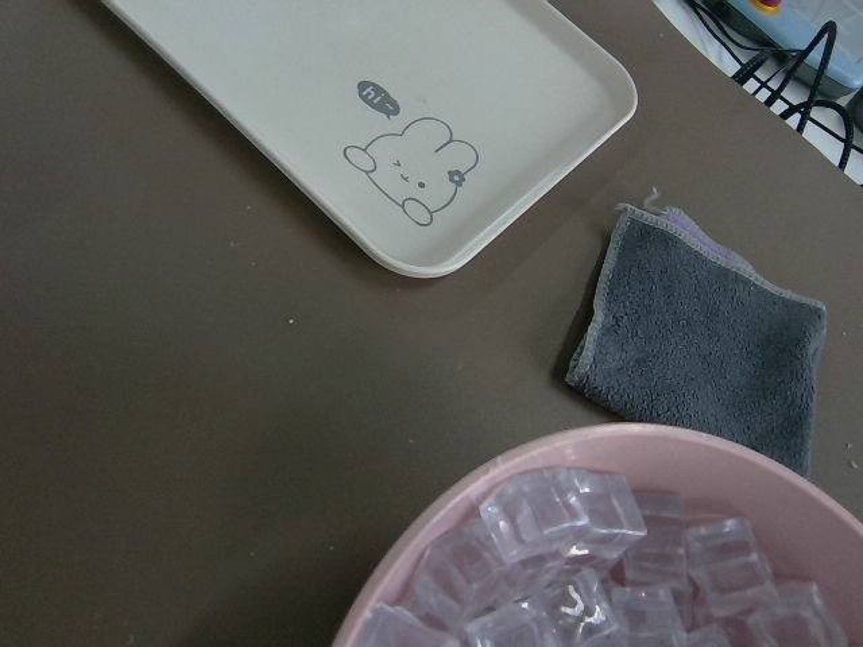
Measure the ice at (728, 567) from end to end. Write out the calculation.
Physical size ≈ 2.9 cm
Opposite edges: (716, 521), (741, 611)
Size in pixels = √((741 − 716)² + (611 − 521)²) = 93 px
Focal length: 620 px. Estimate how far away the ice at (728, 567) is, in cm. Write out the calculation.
Depth = focal length × physical size / size in pixels = 620 × 2.9 / 93 = 19.3 cm
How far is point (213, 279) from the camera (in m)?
0.276
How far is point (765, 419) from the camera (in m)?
0.302
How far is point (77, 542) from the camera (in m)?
0.221
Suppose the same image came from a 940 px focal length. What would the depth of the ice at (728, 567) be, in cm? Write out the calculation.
Depth = focal length × physical size / size in pixels = 940 × 2.9 / 93 = 29.3 cm
